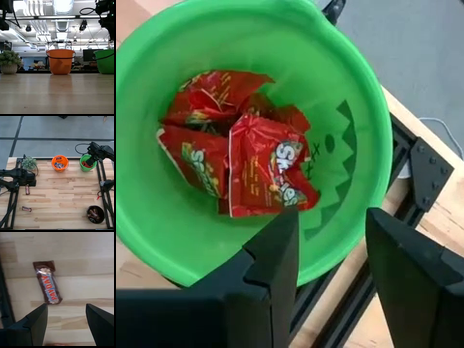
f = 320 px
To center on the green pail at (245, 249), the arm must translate left.
